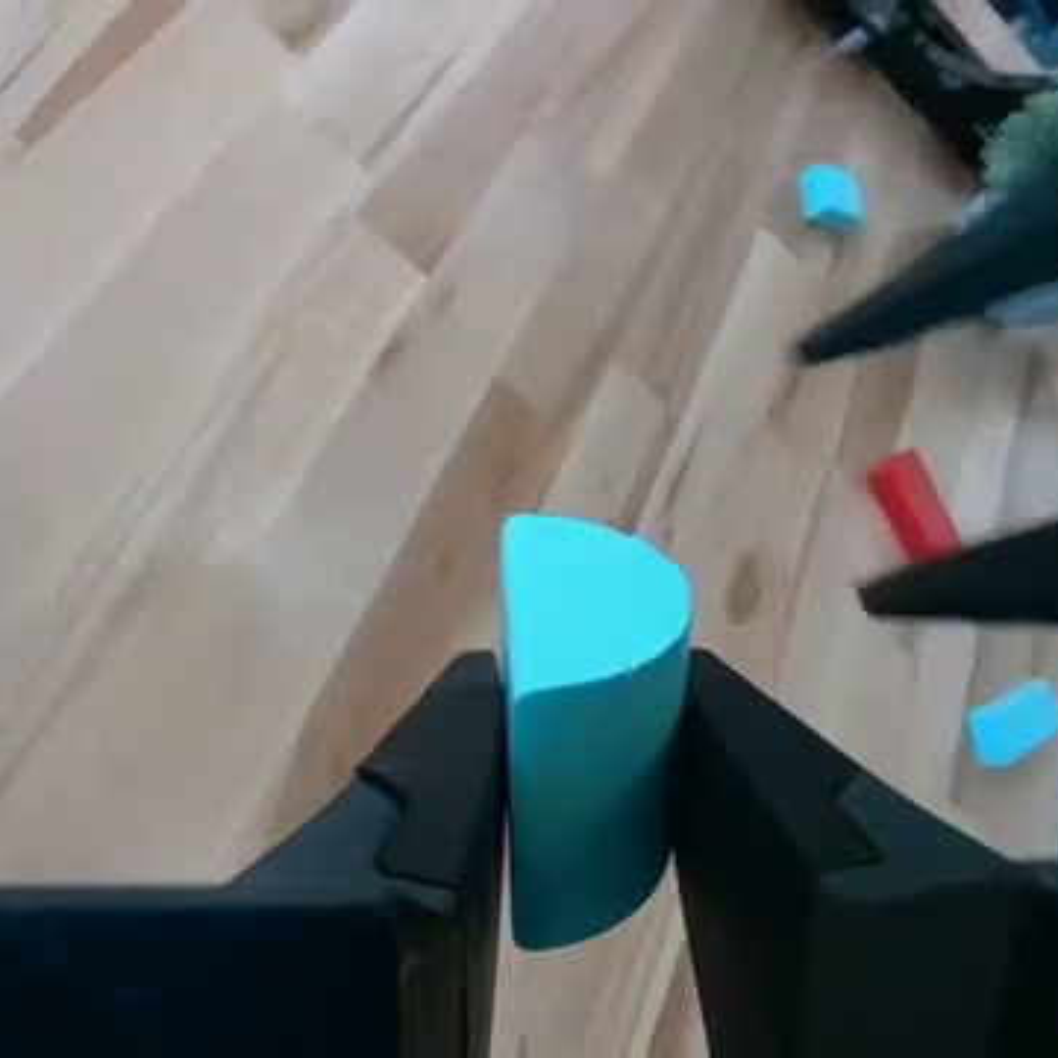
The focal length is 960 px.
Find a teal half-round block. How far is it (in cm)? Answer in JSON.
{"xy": [595, 715], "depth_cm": 8.9}
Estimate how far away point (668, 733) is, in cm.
9.2
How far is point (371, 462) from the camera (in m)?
0.351
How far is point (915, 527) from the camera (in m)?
0.498
